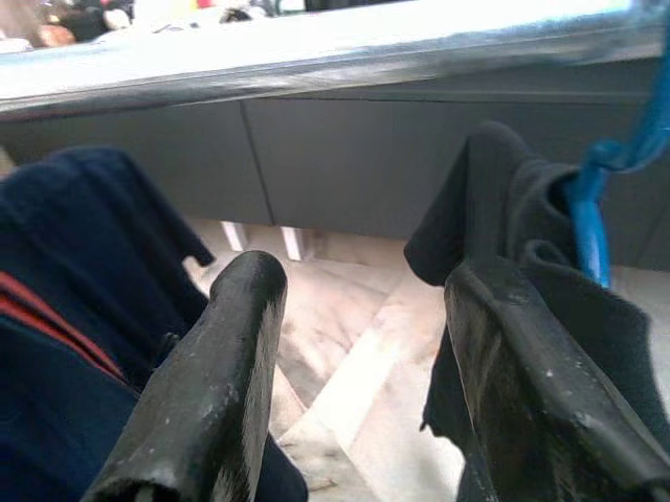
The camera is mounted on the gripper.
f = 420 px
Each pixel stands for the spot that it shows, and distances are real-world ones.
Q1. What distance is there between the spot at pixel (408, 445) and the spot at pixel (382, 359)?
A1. 197 millimeters

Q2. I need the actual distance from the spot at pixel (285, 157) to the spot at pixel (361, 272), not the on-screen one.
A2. 416 millimeters

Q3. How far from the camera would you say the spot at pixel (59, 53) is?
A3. 114 millimeters

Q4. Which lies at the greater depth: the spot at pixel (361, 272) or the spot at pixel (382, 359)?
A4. the spot at pixel (361, 272)

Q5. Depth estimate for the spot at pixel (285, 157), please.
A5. 871 millimeters

